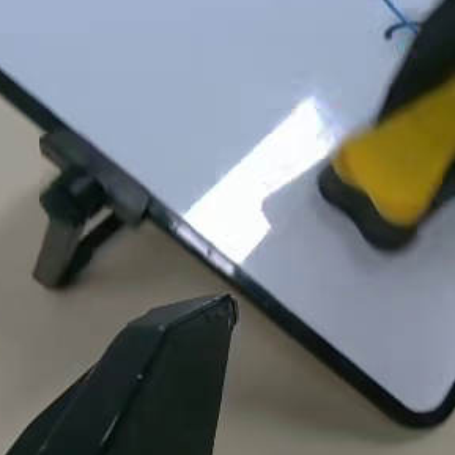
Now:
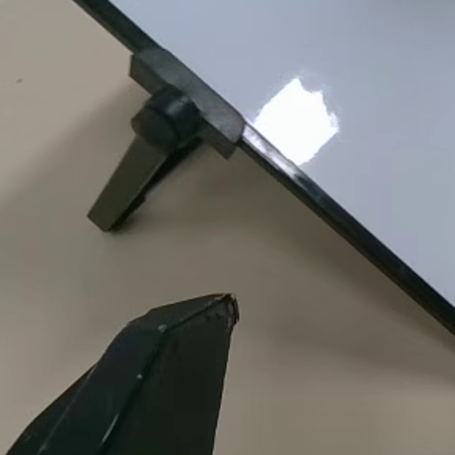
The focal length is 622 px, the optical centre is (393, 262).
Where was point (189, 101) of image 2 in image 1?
[94, 180]
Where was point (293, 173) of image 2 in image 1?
[202, 246]
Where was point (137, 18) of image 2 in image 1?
[50, 102]
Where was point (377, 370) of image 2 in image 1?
[292, 428]
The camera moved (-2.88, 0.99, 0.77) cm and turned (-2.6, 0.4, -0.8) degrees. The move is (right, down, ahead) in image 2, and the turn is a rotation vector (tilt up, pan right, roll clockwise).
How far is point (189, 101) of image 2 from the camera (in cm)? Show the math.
Same point in image 1: (94, 180)
Lens distortion: small
With the camera's turn undone = (94, 180) rotated by (2.6, -0.4, 0.8) degrees = (88, 147)
Parallax in x = 88 - 189 = -101 px
Pixels from centre = 88 - 393 = -305 px
Depth = (focal length * move right - pixels from centre * move ahead) / parallax = (622 * (-2.88) - (-305) * 0.77) / (-101) = (-1791.36 - (-234.85)) / (-101) = -1556.51 / (-101) = 15.4 cm
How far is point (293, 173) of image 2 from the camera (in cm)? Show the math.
Same point in image 1: (202, 246)
Lens distortion: small
With the camera's turn undone = (202, 246) rotated by (2.6, -0.4, 0.8) degrees = (197, 215)
Parallax in x = 197 - 293 = -96 px
Pixels from centre = 197 - 393 = -196 px
Depth = (focal length * move right - pixels from centre * move ahead) / parallax = (622 * (-2.88) - (-196) * 0.77) / (-96) = (-1791.36 - (-150.92)) / (-96) = -1640.44 / (-96) = 17.1 cm
